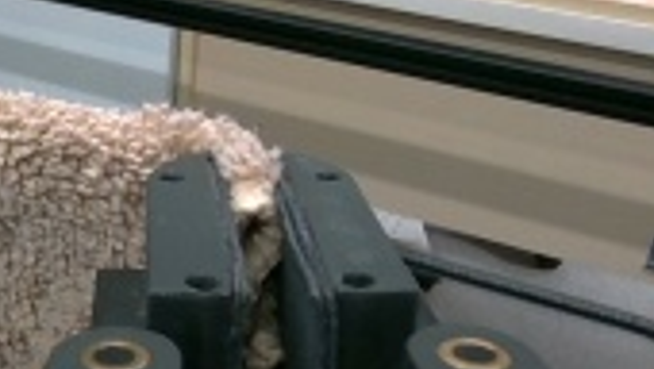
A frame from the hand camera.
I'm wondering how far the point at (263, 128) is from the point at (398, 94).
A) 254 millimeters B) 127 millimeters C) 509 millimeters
A
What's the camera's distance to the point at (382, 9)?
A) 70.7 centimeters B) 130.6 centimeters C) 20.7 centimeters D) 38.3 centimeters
B
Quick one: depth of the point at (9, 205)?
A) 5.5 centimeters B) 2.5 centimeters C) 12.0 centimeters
C
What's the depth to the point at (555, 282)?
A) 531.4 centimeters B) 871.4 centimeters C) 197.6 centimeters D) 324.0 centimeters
C
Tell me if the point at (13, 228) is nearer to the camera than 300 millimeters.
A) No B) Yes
B
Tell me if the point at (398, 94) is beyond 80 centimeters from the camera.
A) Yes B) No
A
